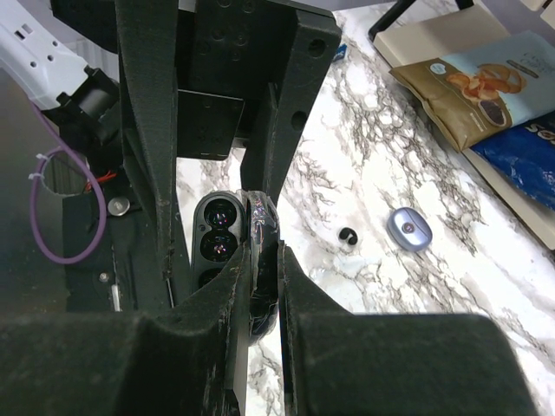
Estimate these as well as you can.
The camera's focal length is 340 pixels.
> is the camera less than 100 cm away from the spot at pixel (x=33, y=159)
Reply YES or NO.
YES
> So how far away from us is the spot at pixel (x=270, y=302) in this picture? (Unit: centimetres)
13.9 cm
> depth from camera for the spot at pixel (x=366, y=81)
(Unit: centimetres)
60.9 cm
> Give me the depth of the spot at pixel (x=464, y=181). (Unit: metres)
0.522 m
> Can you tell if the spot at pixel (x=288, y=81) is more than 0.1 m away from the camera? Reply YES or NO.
YES
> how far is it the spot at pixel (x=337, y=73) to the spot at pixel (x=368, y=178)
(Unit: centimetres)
22.6 cm
